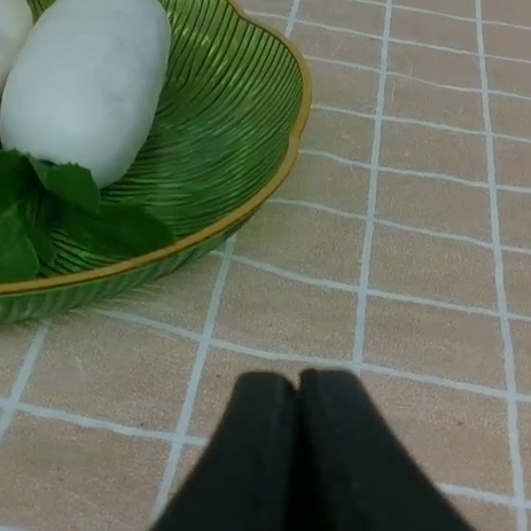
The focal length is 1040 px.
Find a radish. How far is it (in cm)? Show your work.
Location: (85, 83)
Opposite edges: (25, 46), (157, 101)
Span in pixels = sqrt((157 - 25)^2 + (101 - 46)^2) = 143 px
Real span: about 5.1 cm
Depth = focal length * real span / span in pixels = 1040 * 5.1 / 143 = 37.1 cm
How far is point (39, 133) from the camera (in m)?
0.35
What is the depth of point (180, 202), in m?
0.38
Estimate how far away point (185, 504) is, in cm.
8.7
